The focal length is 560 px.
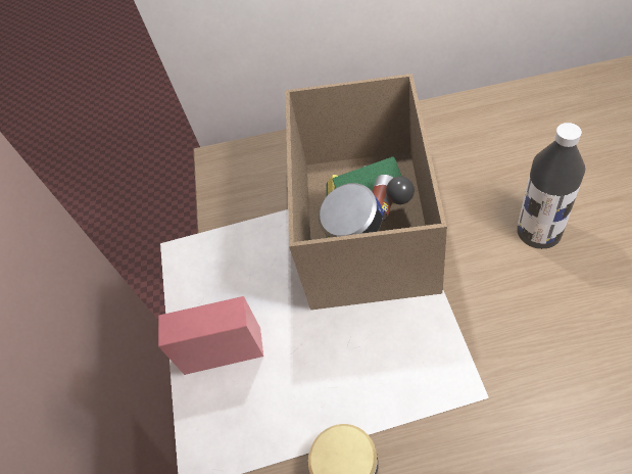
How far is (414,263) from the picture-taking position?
75.4 cm

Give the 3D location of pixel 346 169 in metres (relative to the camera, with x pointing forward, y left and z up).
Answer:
(0.996, -0.055, 0.121)

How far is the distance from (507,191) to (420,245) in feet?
0.94

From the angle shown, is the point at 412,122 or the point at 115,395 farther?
the point at 115,395

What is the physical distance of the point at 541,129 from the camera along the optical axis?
98.9 centimetres

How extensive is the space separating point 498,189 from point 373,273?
30.6 cm

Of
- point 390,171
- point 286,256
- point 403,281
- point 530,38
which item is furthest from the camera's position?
point 530,38

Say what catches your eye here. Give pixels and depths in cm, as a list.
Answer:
- can (350, 211): 74.9 cm
- ball (399, 190): 76.0 cm
- box (210, 335): 73.9 cm
- bottle (551, 189): 73.6 cm

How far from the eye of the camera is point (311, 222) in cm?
93.9

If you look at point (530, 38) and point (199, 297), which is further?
point (530, 38)

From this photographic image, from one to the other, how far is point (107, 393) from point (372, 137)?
0.75m

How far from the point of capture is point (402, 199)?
30.13 inches

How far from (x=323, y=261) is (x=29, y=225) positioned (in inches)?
23.31

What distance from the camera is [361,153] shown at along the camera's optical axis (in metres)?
1.00

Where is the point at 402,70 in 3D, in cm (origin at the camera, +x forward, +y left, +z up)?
(113.6, -17.7, 33.9)

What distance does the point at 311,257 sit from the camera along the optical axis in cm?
73.3

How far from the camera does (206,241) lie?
952 mm

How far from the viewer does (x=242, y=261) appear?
91.8 cm
